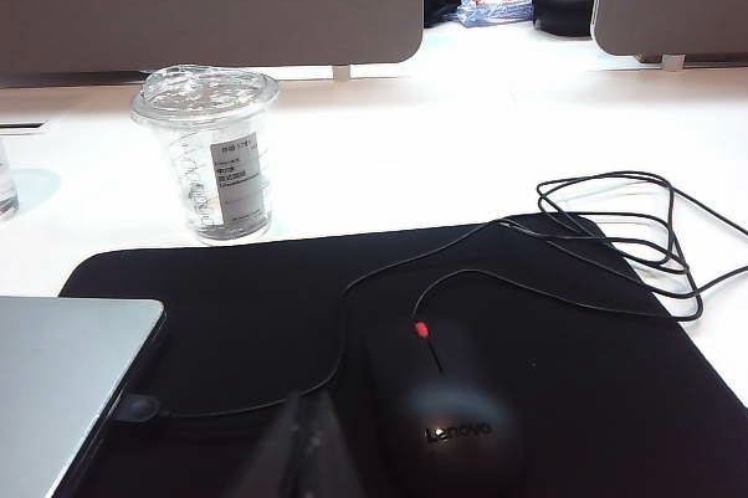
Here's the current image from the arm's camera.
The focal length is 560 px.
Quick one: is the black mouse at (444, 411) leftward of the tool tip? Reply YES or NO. NO
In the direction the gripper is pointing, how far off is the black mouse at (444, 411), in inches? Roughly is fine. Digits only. 4
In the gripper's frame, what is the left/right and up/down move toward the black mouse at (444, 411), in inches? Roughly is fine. 2 to the right, 4 down
